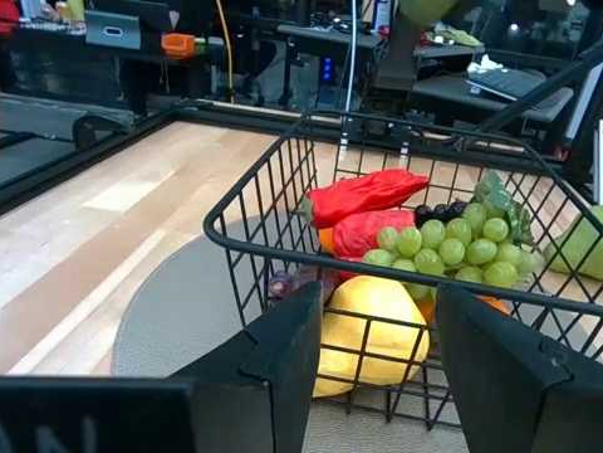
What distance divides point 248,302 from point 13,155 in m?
2.967

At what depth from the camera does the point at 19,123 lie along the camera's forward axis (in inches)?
121.73

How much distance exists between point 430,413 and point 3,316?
1.060ft

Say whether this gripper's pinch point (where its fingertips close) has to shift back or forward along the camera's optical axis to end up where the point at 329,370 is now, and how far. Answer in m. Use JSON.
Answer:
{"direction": "forward", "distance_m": 0.143}

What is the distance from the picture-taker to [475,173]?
2.319 ft

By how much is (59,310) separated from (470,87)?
103.0cm

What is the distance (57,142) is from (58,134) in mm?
95

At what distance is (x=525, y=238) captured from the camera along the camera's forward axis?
0.948 feet

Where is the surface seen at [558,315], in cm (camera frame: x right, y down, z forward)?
(26.0, 9.0, 38.5)

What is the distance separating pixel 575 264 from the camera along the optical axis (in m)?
0.408

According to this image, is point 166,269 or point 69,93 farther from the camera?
point 69,93

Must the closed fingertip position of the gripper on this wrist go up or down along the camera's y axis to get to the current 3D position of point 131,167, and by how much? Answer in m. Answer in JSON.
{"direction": "up", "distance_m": 0.104}

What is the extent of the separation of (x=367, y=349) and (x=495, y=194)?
15.0 centimetres

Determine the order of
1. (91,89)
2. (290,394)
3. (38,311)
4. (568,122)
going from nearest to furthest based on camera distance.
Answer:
(290,394) < (38,311) < (568,122) < (91,89)

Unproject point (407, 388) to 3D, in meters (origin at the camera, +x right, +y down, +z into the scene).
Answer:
(0.078, 0.118, 0.289)

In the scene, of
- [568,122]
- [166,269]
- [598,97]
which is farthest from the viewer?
[568,122]

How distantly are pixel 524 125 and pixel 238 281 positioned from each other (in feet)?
2.854

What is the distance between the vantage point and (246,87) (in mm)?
3059

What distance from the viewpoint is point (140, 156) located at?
650mm

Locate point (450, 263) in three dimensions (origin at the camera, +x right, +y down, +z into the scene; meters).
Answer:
(0.105, 0.026, 0.278)

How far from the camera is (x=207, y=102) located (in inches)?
34.07

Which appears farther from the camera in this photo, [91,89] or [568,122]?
[91,89]

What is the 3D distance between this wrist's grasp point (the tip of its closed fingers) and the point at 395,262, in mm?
188

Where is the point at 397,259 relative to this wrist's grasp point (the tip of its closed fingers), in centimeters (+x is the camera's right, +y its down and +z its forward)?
(4.9, 0.4, 18.6)

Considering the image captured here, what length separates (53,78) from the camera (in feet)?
11.039

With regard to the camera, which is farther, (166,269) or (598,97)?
(598,97)

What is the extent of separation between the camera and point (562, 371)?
5.7 cm
